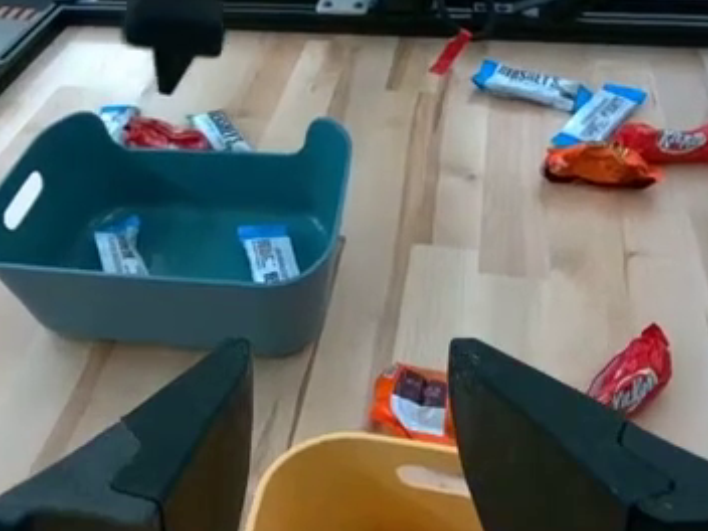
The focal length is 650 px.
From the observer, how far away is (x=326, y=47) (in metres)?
0.62

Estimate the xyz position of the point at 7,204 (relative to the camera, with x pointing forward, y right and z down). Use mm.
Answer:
(367, -206, -36)

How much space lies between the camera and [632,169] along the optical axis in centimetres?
45.6

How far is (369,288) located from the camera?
16.16 inches

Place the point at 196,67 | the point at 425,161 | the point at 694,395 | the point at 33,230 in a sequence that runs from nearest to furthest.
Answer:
1. the point at 694,395
2. the point at 33,230
3. the point at 425,161
4. the point at 196,67

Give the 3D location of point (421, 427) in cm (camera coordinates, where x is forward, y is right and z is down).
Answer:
(33.0, 3.2, 8.0)

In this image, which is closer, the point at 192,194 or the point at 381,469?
the point at 381,469

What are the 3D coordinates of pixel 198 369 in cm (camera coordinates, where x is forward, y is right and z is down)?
(9.1, -2.2, 1.5)

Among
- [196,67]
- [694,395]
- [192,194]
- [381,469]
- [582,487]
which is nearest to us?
[582,487]

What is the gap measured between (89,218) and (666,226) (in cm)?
38.5

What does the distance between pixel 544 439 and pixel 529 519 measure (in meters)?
0.01

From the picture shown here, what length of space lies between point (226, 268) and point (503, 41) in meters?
0.36

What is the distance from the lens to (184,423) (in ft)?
0.24

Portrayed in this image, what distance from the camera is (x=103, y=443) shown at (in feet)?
0.22

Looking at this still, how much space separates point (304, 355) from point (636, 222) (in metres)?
0.24

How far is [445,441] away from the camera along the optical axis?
0.33 metres

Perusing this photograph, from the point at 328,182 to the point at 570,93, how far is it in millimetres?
242

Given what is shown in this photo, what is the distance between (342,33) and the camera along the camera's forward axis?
25.06 inches

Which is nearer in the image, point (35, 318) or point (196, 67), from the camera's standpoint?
point (35, 318)

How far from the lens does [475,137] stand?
51.4cm

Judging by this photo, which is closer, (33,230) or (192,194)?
(33,230)

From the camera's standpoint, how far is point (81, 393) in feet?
1.18
